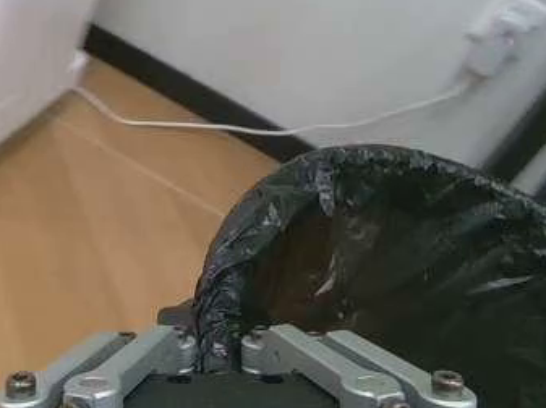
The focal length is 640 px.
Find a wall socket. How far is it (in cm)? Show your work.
Position in the image: (512, 17)
Endpoints: (479, 16), (522, 47)
Size in pixels = sqrt((522 - 479)^2 + (47 - 16)^2) = 53 px
Physical size ≈ 7.6 cm
Distance from the camera = focal length * physical size / size in pixels = 640 * 7.6 / 53 = 91.8 cm
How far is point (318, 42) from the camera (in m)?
1.042
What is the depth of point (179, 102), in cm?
115.8
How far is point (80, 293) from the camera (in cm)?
75.0
